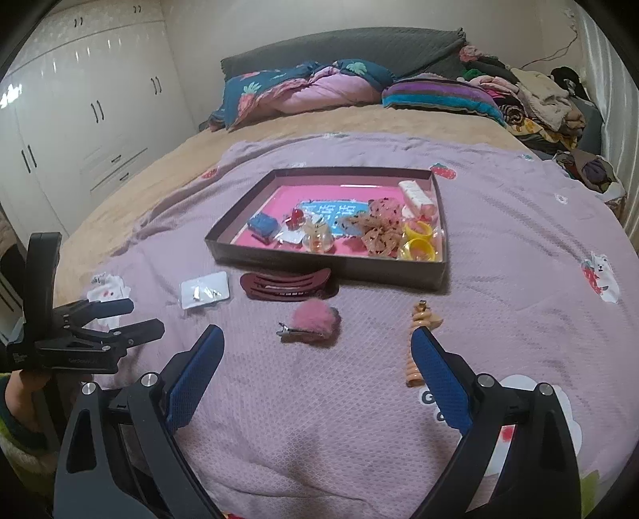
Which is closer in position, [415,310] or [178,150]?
[415,310]

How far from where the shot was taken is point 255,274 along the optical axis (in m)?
0.285

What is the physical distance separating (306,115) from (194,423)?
131.0 cm

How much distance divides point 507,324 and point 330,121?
0.979 m

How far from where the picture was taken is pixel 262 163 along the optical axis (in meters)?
0.573

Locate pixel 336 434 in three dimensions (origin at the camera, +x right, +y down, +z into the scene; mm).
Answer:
(15, 133, 156)

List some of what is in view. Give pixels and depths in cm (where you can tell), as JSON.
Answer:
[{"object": "dark red hair clip", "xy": [286, 284], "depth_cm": 27.3}, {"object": "pink fluffy clip", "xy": [314, 321], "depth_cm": 21.1}, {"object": "orange spiral hair tie", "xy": [420, 320]}, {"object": "white earring card", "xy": [205, 294], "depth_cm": 27.5}, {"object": "pink floor", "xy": [269, 207], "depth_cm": 42.4}]

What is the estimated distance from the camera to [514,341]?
169mm

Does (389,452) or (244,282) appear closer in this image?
(389,452)

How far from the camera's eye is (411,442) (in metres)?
0.139

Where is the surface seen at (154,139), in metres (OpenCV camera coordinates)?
(-1.696, -1.287, 1.895)

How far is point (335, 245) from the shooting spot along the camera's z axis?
313mm

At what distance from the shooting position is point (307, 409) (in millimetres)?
175

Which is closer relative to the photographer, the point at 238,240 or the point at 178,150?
the point at 238,240

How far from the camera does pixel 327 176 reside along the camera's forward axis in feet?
1.426

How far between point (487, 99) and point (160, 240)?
4.672 ft

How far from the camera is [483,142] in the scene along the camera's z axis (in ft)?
1.834

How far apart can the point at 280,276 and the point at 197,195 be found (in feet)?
1.093
